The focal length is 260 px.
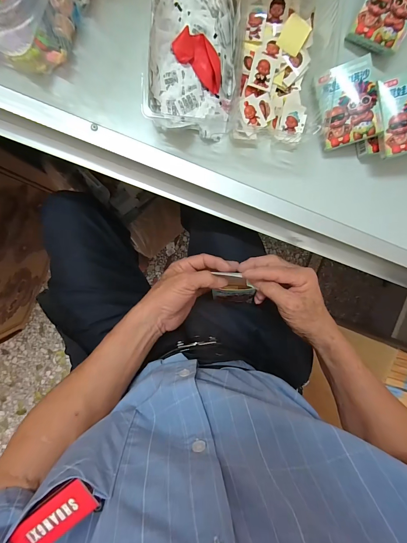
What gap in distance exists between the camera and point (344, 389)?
1.150 ft

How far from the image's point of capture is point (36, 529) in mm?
169

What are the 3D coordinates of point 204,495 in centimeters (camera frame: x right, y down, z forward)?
(0.0, 14.6, 17.1)

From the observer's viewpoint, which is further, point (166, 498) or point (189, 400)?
point (189, 400)

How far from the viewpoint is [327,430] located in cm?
22.3

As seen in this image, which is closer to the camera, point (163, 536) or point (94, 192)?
point (163, 536)

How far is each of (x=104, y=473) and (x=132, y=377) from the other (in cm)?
16.5

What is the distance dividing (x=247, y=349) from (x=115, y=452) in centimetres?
25.0

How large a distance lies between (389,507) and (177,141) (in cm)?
39.6

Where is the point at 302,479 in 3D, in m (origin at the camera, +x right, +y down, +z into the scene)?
(0.075, 0.158, 0.200)

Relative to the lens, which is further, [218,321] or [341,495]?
[218,321]

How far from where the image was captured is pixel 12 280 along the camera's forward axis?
2.409ft

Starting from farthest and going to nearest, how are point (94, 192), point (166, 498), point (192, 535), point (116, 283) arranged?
point (94, 192), point (116, 283), point (166, 498), point (192, 535)

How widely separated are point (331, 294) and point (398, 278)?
76.5 cm

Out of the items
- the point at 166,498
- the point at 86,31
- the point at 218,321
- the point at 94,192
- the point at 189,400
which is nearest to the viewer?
the point at 166,498

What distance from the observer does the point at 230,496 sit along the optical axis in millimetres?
181

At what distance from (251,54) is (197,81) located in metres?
0.083

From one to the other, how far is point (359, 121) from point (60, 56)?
1.178 feet

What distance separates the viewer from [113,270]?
493 mm

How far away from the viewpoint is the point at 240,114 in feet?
1.083

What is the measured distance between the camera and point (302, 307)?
337 millimetres

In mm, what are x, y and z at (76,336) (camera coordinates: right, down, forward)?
(-209, 107, 434)

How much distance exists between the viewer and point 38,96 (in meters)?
0.308
